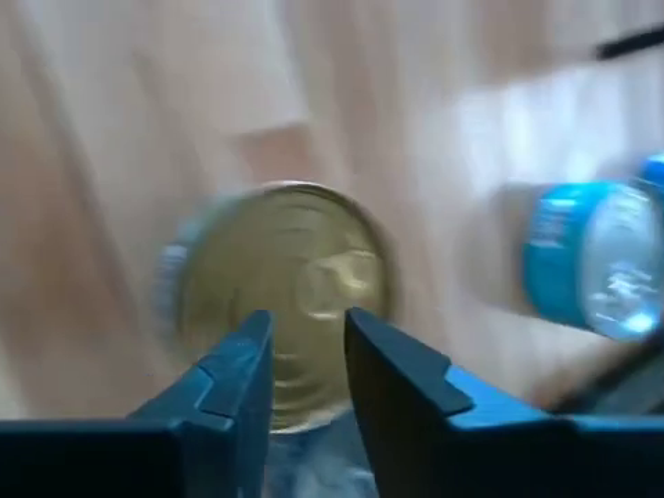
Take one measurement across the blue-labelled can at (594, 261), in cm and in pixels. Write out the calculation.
Actual span ≈ 7.8 cm
Edge pixels: (594, 183), (594, 331)
Apparent span = 331 − 183 = 148 px
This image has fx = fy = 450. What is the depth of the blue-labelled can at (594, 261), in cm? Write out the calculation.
Depth = focal length × actual span / apparent span = 450 × 7.8 / 148 = 23.7 cm
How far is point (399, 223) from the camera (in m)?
0.210
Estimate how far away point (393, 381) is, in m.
0.074
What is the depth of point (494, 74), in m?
0.228
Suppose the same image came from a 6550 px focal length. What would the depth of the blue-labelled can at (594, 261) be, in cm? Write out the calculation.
Depth = focal length × actual span / apparent span = 6550 × 7.8 / 148 = 345.2 cm
